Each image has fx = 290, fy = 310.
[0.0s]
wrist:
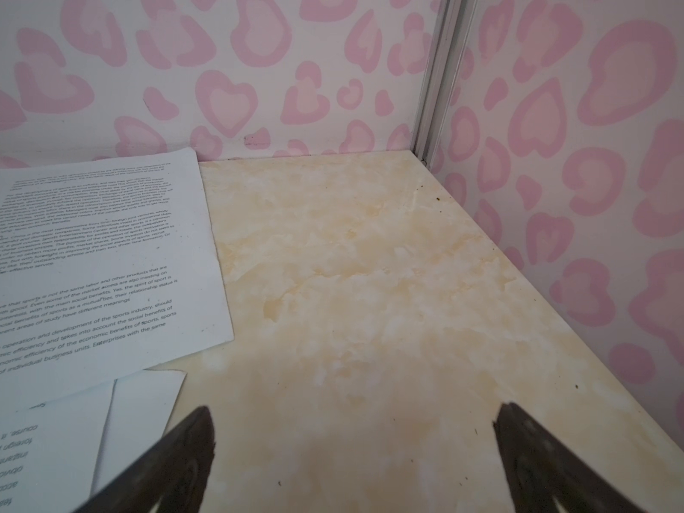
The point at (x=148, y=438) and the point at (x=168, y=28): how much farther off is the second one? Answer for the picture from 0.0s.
The point at (x=168, y=28) sits 6.2 in further back.

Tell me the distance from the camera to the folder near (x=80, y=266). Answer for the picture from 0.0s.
About 9.8 in.

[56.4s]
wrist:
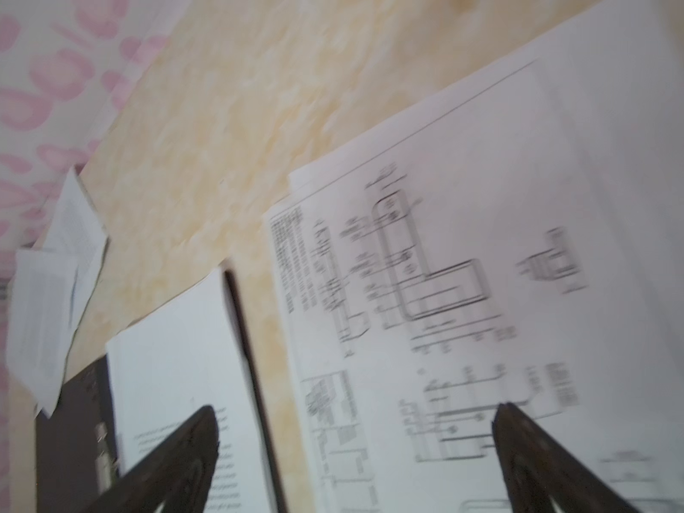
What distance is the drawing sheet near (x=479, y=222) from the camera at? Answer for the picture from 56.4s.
Close to 5.9 in.

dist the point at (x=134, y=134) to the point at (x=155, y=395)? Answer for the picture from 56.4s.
11.5 in or so.

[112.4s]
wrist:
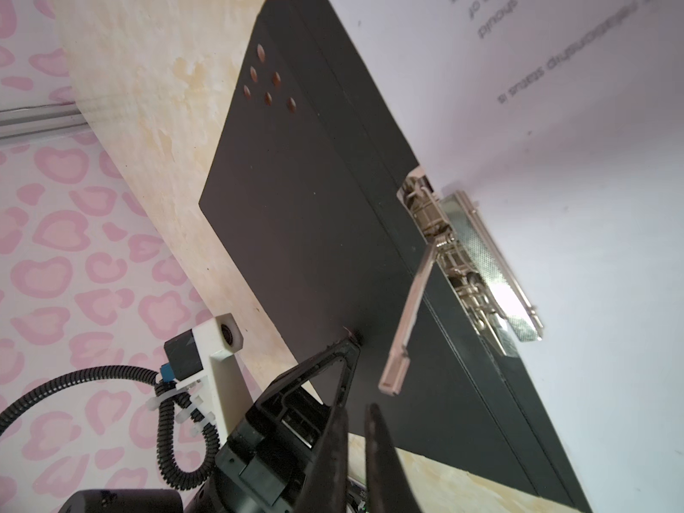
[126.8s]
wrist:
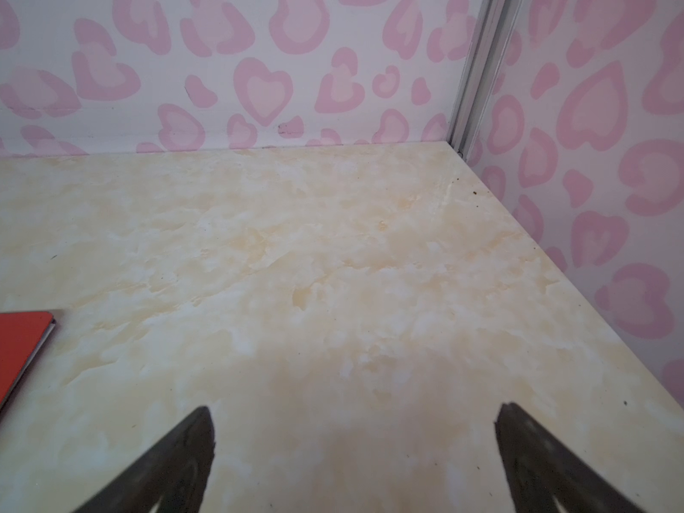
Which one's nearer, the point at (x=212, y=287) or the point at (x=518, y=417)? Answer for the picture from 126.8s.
Pretty sure it's the point at (x=518, y=417).

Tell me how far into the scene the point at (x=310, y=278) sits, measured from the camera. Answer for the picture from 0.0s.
I'd say 10.2 in.

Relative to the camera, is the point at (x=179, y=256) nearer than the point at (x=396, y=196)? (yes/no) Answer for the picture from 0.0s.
Yes.

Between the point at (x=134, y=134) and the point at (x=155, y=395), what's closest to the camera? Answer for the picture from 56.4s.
I'd say the point at (x=155, y=395).

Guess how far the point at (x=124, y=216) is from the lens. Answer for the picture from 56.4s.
14.4 in or so.

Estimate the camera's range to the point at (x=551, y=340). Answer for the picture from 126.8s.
That's 8.4 in.

